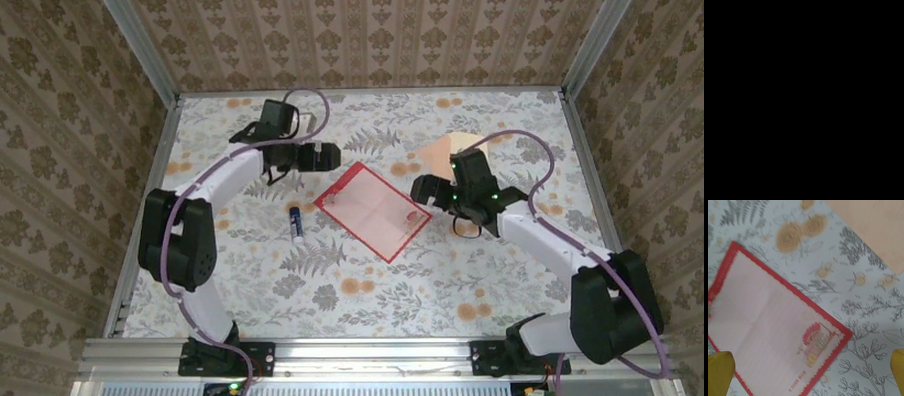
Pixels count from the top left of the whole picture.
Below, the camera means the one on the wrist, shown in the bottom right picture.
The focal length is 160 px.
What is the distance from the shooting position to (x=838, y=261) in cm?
19.5

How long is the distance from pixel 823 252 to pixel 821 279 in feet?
0.116

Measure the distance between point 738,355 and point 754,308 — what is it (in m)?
0.078

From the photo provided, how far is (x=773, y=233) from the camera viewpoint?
0.245 m

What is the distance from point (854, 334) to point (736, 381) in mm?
198

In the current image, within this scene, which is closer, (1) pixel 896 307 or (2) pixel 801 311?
(1) pixel 896 307

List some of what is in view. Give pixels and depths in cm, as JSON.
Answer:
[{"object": "envelope", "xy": [891, 228], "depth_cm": 17.1}, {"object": "letter", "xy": [769, 335], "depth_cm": 22.9}]

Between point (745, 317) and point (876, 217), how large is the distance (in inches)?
8.94

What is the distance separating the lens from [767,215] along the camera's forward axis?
25.4cm

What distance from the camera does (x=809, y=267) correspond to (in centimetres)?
21.1

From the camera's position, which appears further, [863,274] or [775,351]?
[775,351]

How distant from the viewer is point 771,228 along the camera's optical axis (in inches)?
9.73

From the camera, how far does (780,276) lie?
0.754 feet

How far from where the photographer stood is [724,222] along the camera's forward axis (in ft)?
0.985

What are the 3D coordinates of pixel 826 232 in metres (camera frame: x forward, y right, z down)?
(0.206, 0.026, -0.085)

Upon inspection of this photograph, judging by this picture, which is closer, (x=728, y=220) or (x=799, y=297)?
(x=799, y=297)

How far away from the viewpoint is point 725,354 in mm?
87

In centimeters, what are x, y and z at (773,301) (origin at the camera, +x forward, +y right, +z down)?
(23.1, -4.7, 0.4)
